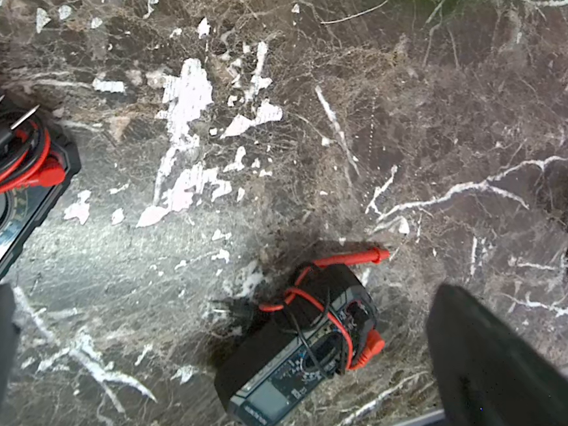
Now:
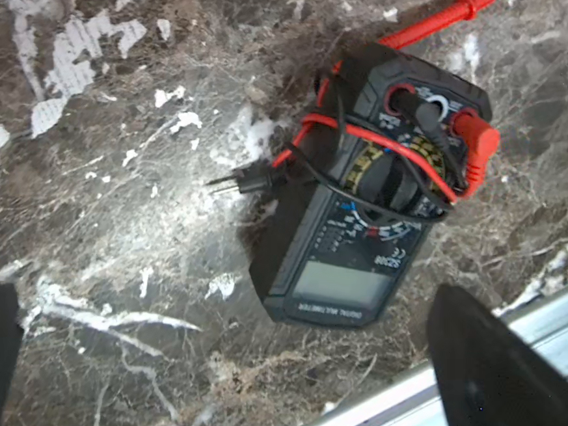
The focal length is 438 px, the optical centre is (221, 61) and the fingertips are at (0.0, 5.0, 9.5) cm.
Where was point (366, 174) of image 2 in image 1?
[319, 339]
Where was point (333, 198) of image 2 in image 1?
[299, 348]
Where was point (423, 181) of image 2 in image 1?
[342, 356]
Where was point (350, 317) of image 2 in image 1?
[261, 422]
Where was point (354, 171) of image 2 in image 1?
[315, 336]
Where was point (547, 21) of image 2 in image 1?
[399, 277]
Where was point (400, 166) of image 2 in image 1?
[334, 342]
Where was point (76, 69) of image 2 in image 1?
[183, 195]
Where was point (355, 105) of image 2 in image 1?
[334, 302]
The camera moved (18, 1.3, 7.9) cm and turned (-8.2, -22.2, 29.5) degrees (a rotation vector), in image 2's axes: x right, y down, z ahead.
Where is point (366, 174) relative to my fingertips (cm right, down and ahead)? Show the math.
In image 1: (319, 339)
Lens distortion: small
Without the rotation = (319, 339) rotated by (8.2, 22.2, -29.5) degrees = (644, 173)
Parallax in x = 644 - 366 = 278 px
Pixels from centre = 644 - 221 = 423 px
Depth = (focal length * move right - pixels from centre * move ahead) / parallax = (438 * 18 - 423 * 7.9) / 278 = (7884 - 3341.7) / 278 = 4542.3 / 278 = 16.3 cm
Right of the camera ≈ 5.4 cm
Down from the camera ≈ 3.9 cm
Offset = (right, down, depth) - fingertips = (5.4, 3.9, 16.3) - (0.0, 5.0, 9.5) = (5.4, -1.1, 6.8) cm
Would the fingertips close on that exact spot? no
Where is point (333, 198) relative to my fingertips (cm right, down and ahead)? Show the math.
In image 1: (299, 348)
Lens distortion: small
Without the rotation = (299, 348) rotated by (8.2, 22.2, -29.5) degrees = (622, 189)
Parallax in x = 622 - 333 = 289 px
Pixels from centre = 622 - 221 = 401 px
Depth = (focal length * move right - pixels from centre * move ahead) / parallax = (438 * 18 - 401 * 7.9) / 289 = (7884 - 3167.9) / 289 = 4716.1 / 289 = 16.3 cm
Right of the camera ≈ 4.2 cm
Down from the camera ≈ 4.8 cm
Offset = (right, down, depth) - fingertips = (4.2, 4.8, 16.3) - (0.0, 5.0, 9.5) = (4.2, -0.2, 6.8) cm
Would the fingertips close on that exact spot? no
